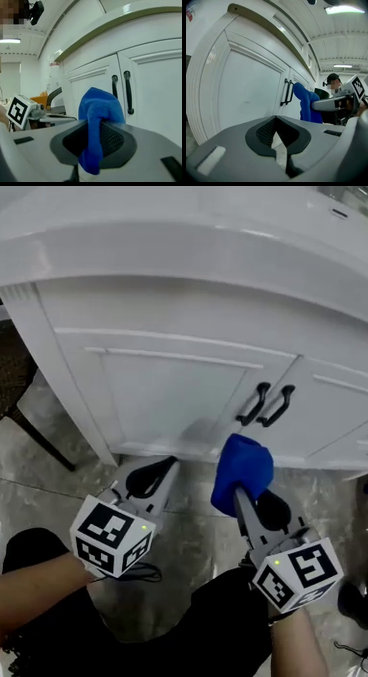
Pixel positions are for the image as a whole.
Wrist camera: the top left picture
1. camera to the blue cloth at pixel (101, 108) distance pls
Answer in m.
0.101
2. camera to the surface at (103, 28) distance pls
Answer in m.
0.162
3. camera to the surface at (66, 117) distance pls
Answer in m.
0.190
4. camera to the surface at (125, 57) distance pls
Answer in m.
0.159
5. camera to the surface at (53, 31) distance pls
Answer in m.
1.638
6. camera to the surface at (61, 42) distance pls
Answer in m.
1.300
